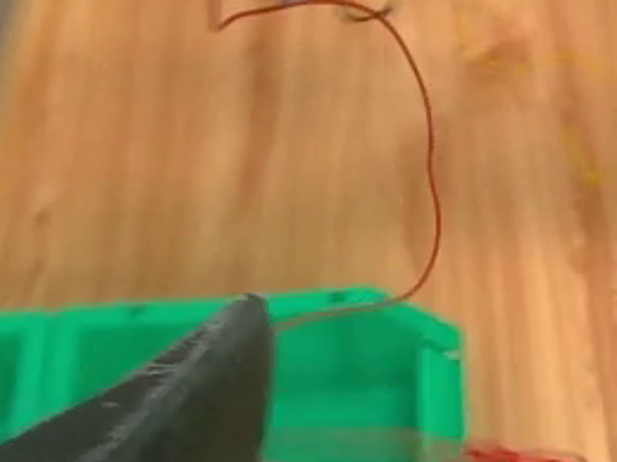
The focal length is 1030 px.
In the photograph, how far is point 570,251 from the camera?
0.55 meters

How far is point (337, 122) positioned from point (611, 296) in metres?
0.19

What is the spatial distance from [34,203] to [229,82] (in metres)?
0.13

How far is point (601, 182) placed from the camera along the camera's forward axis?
0.56m

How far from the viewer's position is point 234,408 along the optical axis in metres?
0.13

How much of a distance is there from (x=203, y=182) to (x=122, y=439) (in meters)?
0.50

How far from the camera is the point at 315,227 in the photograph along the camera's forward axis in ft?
1.87

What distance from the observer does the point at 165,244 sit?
578 mm

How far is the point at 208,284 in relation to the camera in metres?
0.56

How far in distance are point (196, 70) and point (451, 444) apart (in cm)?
28.7

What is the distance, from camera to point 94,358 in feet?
1.58

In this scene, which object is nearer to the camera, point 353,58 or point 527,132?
point 527,132

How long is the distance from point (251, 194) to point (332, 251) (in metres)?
0.06

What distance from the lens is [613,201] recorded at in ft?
1.82

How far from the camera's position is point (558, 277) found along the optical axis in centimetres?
53.9

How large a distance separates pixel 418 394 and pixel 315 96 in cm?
19.6

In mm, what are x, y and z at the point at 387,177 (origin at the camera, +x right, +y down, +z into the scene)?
(46, -31, 582)

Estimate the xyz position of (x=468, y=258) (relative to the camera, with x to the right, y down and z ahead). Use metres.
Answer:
(0.087, 0.015, 0.551)

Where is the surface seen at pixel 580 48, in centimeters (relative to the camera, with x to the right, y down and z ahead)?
(16.6, -11.1, 60.8)
